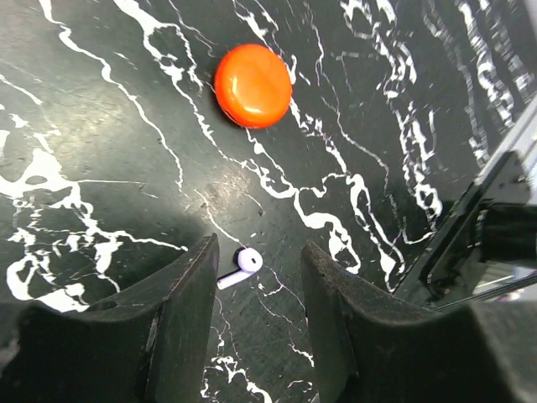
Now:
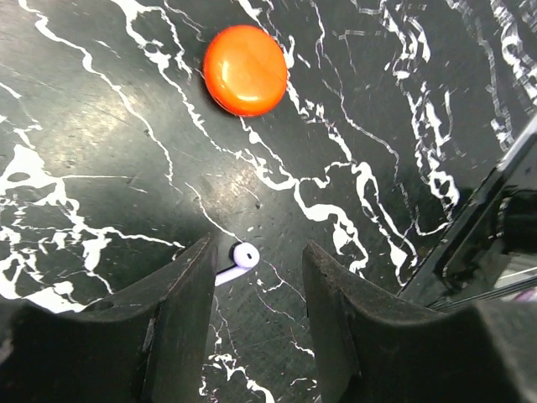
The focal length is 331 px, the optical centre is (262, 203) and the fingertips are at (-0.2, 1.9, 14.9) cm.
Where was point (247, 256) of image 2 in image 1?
[252, 261]
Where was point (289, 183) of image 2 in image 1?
[290, 192]
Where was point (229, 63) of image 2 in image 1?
[239, 78]
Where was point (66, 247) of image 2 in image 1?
[79, 249]
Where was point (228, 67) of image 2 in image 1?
[238, 82]
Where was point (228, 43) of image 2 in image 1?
[238, 59]
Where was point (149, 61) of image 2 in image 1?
[164, 74]
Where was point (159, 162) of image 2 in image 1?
[170, 169]
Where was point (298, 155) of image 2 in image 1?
[298, 166]
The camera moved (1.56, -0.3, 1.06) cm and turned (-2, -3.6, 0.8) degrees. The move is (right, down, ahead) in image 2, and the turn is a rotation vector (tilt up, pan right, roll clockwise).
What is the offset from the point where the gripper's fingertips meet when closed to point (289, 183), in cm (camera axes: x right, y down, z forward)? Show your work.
Same point in image 1: (290, 192)
Lens distortion: small
With the camera's turn undone = (290, 192) rotated by (2, 3.6, -0.8) degrees = (311, 180)
Shift in x = 311 - 289 = 22 px
Pixels from centre = 311 - 262 = 49 px
Depth = (focal length × move right - pixels from centre × move ahead) / shift = (331 × 1.56 - 49 × 1.06) / 22 = (516.36 - 51.94) / 22 = 464.42 / 22 = 21.1 cm
Right of the camera = (x - centre x) × depth / focal length = (289 - 262) × 21.1 / 331 = 1.7 cm
Down from the camera = (y - centre y) × depth / focal length = (183 - 203) × 21.1 / 331 = -1.3 cm
Offset = (right, down, depth) - fingertips = (1.7, -1.3, 21.1) - (-0.2, 1.9, 14.9) = (1.9, -3.2, 6.2) cm
If I closed now, would that point be between the fingertips? no
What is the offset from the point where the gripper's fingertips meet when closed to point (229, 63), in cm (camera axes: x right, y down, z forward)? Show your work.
Same point in image 1: (239, 78)
Lens distortion: small
With the camera's turn undone = (239, 78) rotated by (2, 3.6, -0.8) degrees = (258, 65)
Shift in x = 258 - 229 = 29 px
Pixels from centre = 258 - 262 = -4 px
Depth = (focal length × move right - pixels from centre × move ahead) / shift = (331 × 1.56 - (-4) × 1.06) / 29 = (516.36 - (-4.24)) / 29 = 520.6 / 29 = 18.0 cm
Right of the camera = (x - centre x) × depth / focal length = (229 - 262) × 18.0 / 331 = -1.8 cm
Down from the camera = (y - centre y) × depth / focal length = (63 - 203) × 18.0 / 331 = -7.6 cm
Offset = (right, down, depth) - fingertips = (-1.8, -7.6, 18.0) - (-0.2, 1.9, 14.9) = (-1.6, -9.5, 3.1) cm
If I closed now, would that point be between the fingertips? no
